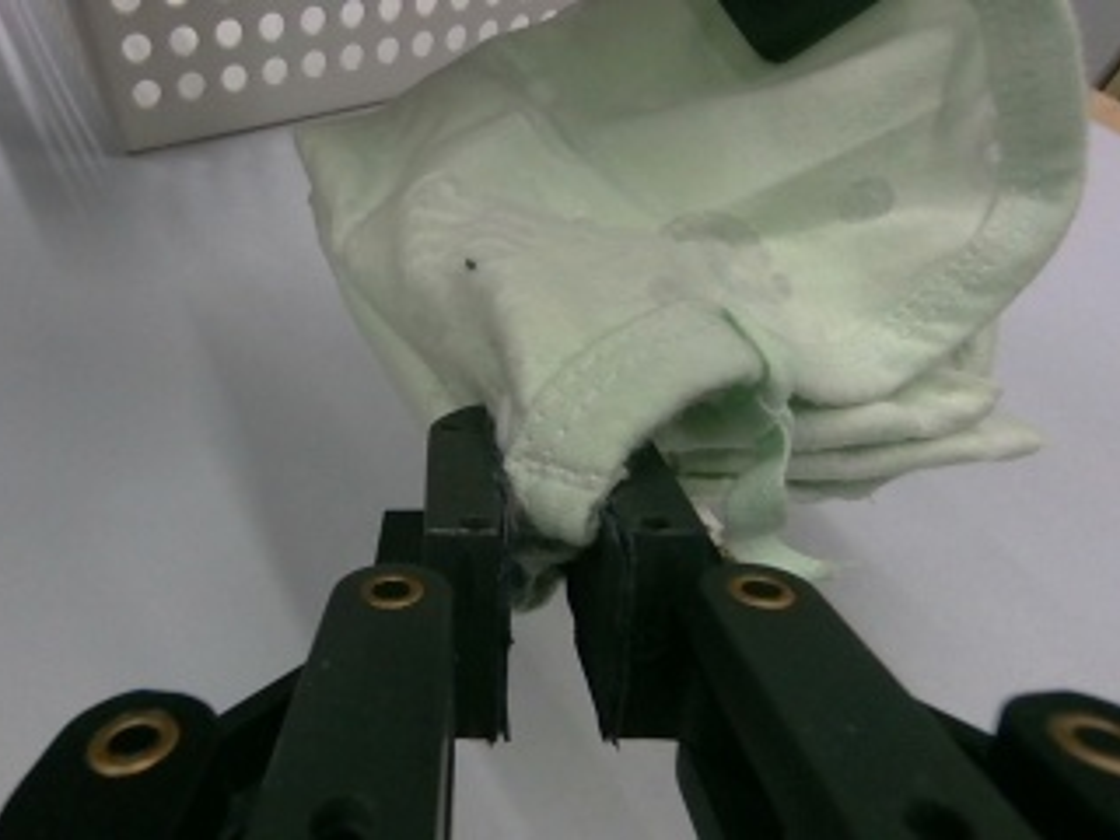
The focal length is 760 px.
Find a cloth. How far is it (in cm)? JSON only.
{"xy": [684, 246], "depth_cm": 12.6}
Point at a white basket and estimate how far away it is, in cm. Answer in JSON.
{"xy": [211, 64], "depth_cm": 25.2}
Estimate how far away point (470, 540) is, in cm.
7.6
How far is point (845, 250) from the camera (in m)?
0.120
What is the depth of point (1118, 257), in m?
0.281
